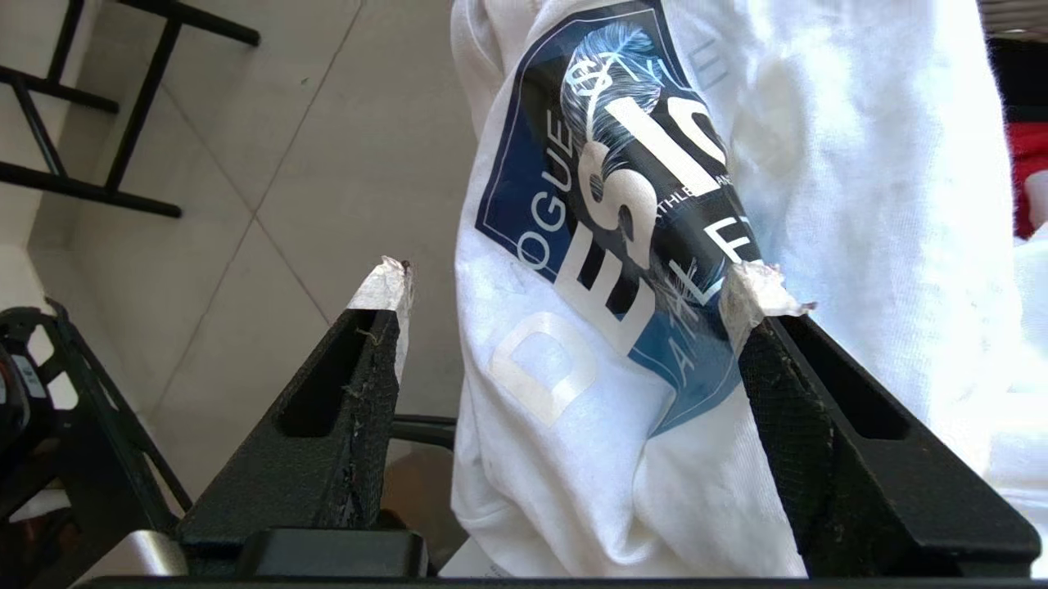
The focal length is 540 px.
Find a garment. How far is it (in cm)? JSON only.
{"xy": [849, 177], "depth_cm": 13.9}
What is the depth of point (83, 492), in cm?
37.5
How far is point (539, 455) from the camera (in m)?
0.192
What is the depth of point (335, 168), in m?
0.860
